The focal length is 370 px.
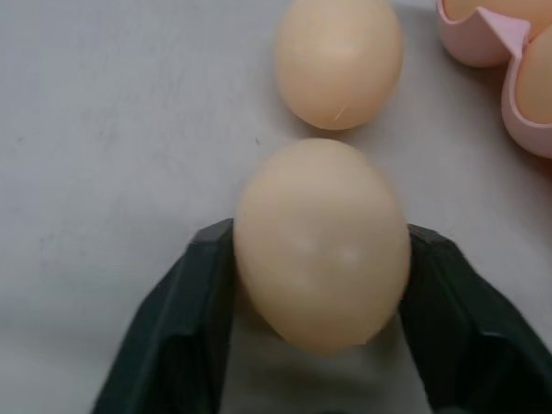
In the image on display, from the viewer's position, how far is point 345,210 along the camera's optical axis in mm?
73

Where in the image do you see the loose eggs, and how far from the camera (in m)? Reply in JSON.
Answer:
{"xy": [322, 241], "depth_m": 0.071}

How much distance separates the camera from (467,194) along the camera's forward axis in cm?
11.1

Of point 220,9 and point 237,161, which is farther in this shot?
point 220,9

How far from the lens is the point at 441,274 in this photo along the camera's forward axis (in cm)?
7.0

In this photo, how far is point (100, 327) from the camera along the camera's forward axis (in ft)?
0.282

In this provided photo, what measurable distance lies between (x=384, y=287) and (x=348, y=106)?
0.050 meters

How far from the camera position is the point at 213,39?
0.439ft

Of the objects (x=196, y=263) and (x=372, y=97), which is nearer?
(x=196, y=263)

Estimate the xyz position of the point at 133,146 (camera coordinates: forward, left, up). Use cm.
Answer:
(11.0, 4.3, 1.8)

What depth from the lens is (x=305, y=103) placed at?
102mm

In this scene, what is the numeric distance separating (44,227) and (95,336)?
34 millimetres

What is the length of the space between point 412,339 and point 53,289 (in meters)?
0.087

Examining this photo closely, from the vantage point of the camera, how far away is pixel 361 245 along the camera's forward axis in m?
0.071

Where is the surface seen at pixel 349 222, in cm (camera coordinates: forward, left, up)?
(7.2, -1.5, -0.3)

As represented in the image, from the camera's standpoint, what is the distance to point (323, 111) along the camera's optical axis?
0.101 meters

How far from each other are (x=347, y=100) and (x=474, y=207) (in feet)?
0.168

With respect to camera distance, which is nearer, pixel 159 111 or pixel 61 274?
pixel 61 274
